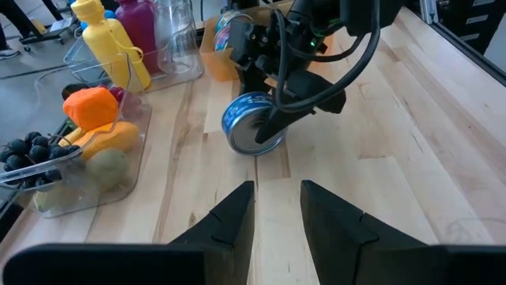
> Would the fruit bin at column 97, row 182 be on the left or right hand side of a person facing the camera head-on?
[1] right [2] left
[1]
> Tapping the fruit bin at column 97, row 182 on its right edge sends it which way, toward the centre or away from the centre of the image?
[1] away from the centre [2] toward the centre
[1]
